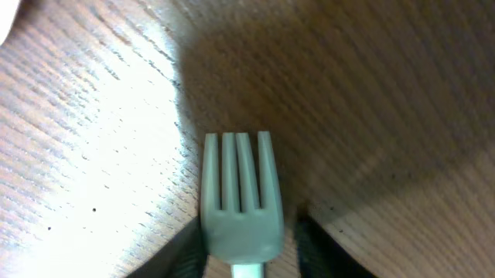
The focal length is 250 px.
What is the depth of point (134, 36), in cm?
6.1
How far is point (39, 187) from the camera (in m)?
0.086
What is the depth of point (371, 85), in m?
0.068
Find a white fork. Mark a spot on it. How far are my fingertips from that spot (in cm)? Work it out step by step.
Where the fingertips would meet: at (247, 228), depth ~ 9.5 cm
White fork: at (243, 232), depth ~ 8.2 cm
Forward = object depth - fingertip depth = 8.2 - 9.5 = -1.3 cm
Right of the fingertips ~ -0.1 cm
Down from the fingertips ~ -0.3 cm
Straight-line distance = sqrt(forward**2 + right**2 + down**2) = sqrt((-1.3)**2 + (-0.1)**2 + (-0.3)**2) = 1.3 cm
